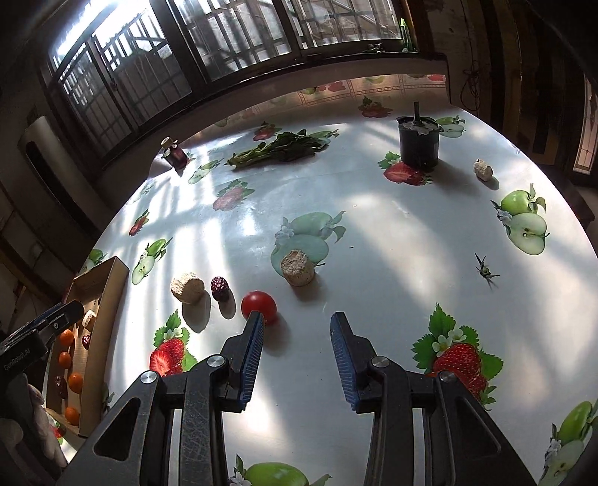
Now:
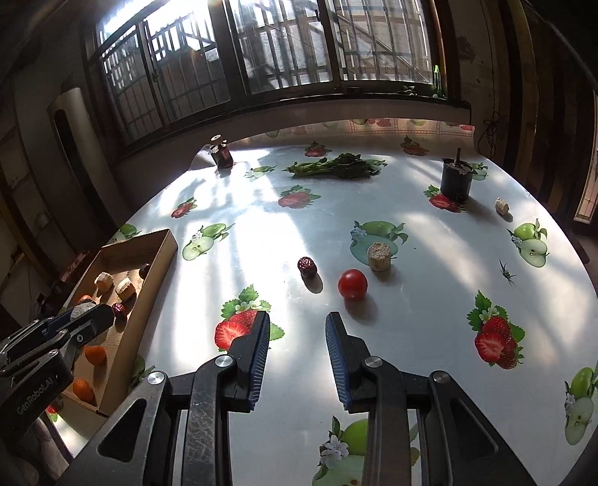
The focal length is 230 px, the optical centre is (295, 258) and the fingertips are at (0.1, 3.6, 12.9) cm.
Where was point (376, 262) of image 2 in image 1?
[290, 278]
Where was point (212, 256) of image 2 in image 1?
[151, 278]
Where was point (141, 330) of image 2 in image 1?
[103, 359]
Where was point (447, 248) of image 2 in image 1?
[398, 241]
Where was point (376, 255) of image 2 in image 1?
[289, 269]
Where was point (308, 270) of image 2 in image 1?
[218, 293]
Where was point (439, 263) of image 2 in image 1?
[383, 265]
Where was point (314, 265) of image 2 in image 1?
[227, 286]
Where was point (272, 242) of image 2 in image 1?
[198, 256]
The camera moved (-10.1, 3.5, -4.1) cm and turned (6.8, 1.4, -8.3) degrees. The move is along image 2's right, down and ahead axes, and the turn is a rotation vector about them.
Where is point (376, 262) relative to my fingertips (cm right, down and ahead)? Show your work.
Match in image 1: (290, 278)
Lens distortion: small
Without the rotation = (290, 278) rotated by (-6.8, -1.4, 8.3) degrees = (279, 304)
Shift in x = 279 − 376 = -97 px
Pixels from centre = 279 − 295 = -16 px
Depth = (focal length × move right − pixels from centre × move ahead) / shift = (230 × (-10.1) − (-16) × (-4.1)) / (-97) = (-2323 − 65.6) / (-97) = -2388.6 / (-97) = 24.6 cm
Right of the camera ≈ 9.1 cm
Down from the camera ≈ 0.5 cm
Offset = (right, down, depth) − fingertips = (9.1, 0.5, 24.6) − (0.1, 3.6, 12.9) = (9.0, -3.1, 11.7) cm
Would the fingertips close on that exact spot? no
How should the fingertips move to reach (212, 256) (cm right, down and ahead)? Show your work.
Match in image 1: (151, 278)
Lens distortion: too large to triangulate
Estimated depth ≈ 32.2 cm
Right of the camera ≈ -12.3 cm
Down from the camera ≈ -0.3 cm
Offset = (right, down, depth) − fingertips = (-12.3, -0.3, 32.2) − (0.1, 3.6, 12.9) = (-12.4, -3.9, 19.3) cm
Would the fingertips close on that exact spot? no
